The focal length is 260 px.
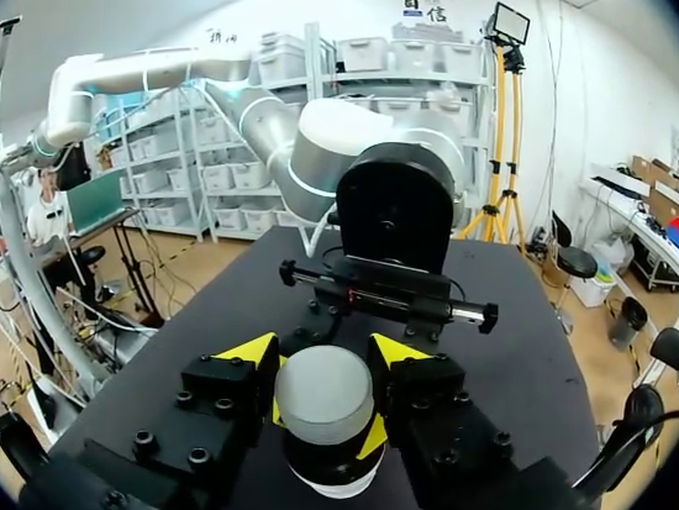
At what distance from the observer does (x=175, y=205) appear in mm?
2369

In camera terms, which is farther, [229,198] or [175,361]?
[229,198]

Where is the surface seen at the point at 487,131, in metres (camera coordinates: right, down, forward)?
(0.973, -0.786, 1.358)

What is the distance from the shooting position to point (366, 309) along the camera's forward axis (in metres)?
0.167

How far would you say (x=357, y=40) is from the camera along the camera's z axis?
3.956 feet

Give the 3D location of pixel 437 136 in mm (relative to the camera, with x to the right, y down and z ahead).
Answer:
(105, -124, 241)

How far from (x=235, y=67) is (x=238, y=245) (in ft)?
6.428

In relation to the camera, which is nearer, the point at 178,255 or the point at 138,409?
the point at 138,409

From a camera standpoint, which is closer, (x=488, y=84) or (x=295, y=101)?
(x=488, y=84)

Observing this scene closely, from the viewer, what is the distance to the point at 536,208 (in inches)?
73.98

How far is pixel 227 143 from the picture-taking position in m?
1.862

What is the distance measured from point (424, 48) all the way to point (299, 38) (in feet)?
2.906

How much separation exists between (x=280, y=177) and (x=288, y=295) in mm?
214

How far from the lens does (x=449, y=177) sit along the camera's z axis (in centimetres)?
13.5

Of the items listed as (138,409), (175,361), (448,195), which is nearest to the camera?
(448,195)

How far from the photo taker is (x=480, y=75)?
3.841 feet

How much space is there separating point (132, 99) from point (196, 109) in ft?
4.279

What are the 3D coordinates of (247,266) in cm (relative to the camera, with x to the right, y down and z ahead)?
(-20.4, 2.6, 55.5)

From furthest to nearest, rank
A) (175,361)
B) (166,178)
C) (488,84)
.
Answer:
(166,178), (488,84), (175,361)

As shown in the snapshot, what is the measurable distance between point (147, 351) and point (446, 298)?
0.439m

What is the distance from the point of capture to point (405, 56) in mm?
1262

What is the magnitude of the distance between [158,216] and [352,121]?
304.0 cm

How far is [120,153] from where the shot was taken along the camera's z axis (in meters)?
2.233
